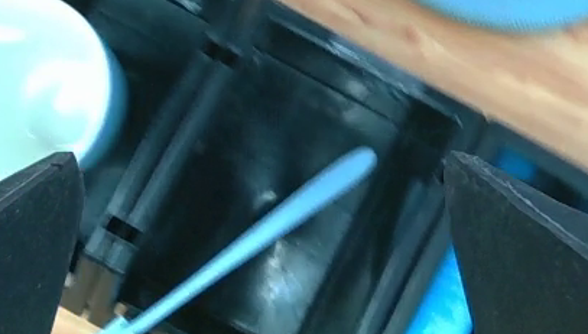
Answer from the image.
Between the point at (561, 217) and the point at (3, 32), what's the distance?
[a] 158 mm [b] 224 mm
b
If you stretched a string from the point at (393, 123) straight to the point at (107, 333), how long would it be?
[a] 186 mm [b] 123 mm
a
From where this photo was taken, how far away is the point at (364, 272)?
[a] 310 mm [b] 142 mm
a
What is the distance between the camera and the point at (93, 314)?
[a] 110 mm [b] 155 mm [c] 218 mm [d] 307 mm
d
How far away does the point at (107, 333) sit from the point where this was shot?
[a] 297 mm [b] 198 mm [c] 446 mm
a
Of the point at (3, 32) and the point at (545, 289), is the latter farther from the camera?
[a] No [b] Yes
a
What depth would a depth sensor at the camera report for the point at (561, 217)?
[a] 105 mm [b] 210 mm
a
